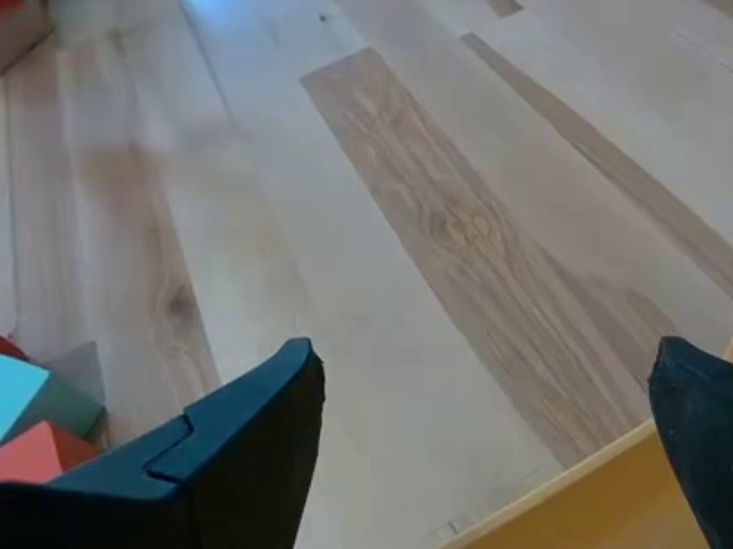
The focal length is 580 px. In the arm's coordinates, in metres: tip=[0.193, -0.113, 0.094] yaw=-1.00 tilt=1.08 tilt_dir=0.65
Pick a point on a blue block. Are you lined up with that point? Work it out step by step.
Blue block: at (16, 396)
Going straight down, the gripper lands at: (510, 523)
Gap right in the image: about -0.160 m
Gap up in the image: about 0.036 m
Image right, in the arm's axes = (cos(yaw), sin(yaw)) = (cos(-1.00), sin(-1.00)) = (0.540, -0.841)
Image up, in the arm's axes = (-sin(yaw), cos(yaw)) = (0.841, 0.540)
Move = gap right * image right + gap up * image up = -0.160 * (0.540, -0.841) + 0.036 * (0.841, 0.540) = (-0.056, 0.154) m
Goal = tip + move = (0.193, -0.113) + (-0.056, 0.154) = (0.137, 0.041) m
Distance to move = sqrt((-0.056)^2 + 0.154^2) = 0.164 m
Lined up (within 0.02 m)? 0.164 >= 0.02, so no
